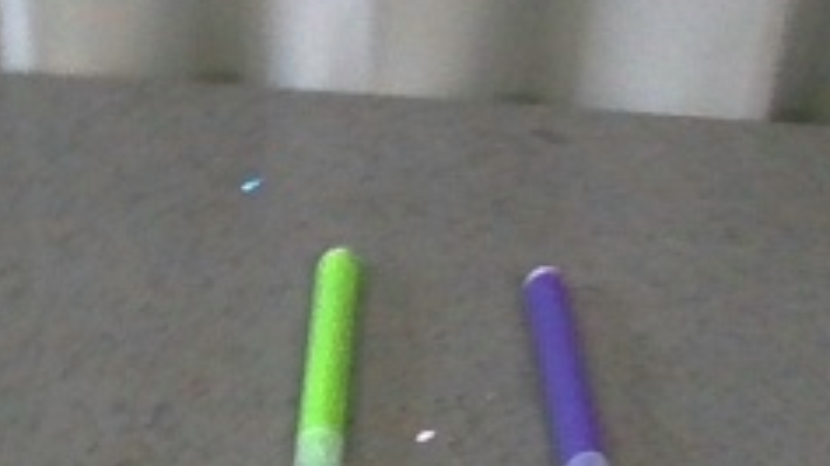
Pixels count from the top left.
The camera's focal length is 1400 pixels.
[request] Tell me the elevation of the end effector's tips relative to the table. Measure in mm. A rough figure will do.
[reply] 271
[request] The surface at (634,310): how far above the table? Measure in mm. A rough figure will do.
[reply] 0
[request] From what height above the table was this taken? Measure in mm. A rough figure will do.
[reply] 340
